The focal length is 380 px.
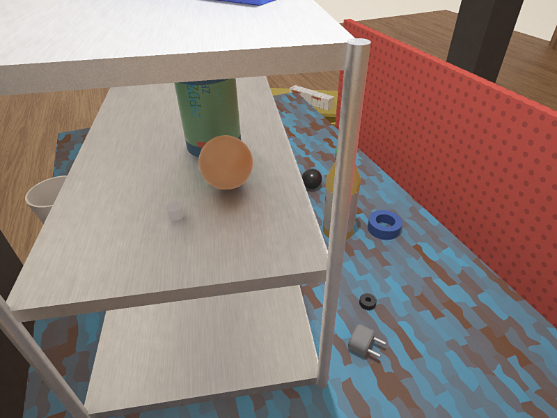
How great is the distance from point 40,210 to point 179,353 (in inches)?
11.99

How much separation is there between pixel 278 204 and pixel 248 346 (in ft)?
0.636

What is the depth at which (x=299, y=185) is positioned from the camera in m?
0.419

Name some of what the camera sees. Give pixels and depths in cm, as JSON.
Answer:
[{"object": "ball", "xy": [312, 178], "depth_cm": 71.9}, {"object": "gear", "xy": [366, 304], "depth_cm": 52.4}]

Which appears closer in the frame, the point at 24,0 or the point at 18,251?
the point at 24,0

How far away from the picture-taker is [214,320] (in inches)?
19.73

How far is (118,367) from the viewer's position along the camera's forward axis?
0.454m

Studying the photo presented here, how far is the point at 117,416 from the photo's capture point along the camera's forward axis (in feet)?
1.394

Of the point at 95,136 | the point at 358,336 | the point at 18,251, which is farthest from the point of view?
the point at 18,251

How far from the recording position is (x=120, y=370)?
1.479ft

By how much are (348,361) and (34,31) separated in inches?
17.54

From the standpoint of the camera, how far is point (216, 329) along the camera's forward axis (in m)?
0.491

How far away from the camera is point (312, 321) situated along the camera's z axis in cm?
51.5

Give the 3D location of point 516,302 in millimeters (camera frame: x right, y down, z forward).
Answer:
(331, 130, 532)

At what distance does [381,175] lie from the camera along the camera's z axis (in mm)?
779

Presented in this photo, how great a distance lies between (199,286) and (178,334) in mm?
208

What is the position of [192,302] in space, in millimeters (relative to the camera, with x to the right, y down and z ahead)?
(-118, 128, 524)

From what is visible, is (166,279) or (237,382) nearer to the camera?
(166,279)
